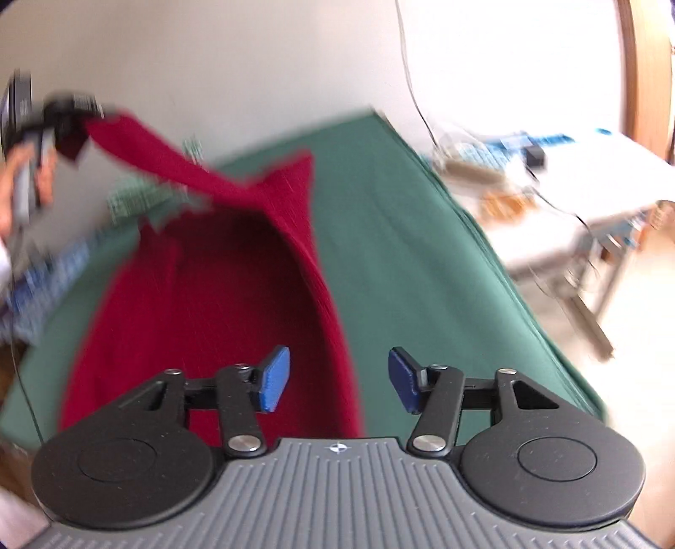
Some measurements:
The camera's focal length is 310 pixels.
the spot at pixel column 244, row 371 depth estimate = 4in
the spot at pixel column 444, row 194/the spot at pixel column 158, row 118 farther from lens = the spot at pixel column 158, row 118
the spot at pixel column 339, row 383 distance from lens = 10in
depth gap the spot at pixel column 514, row 46 vs the spot at pixel column 378, row 258 = 6in
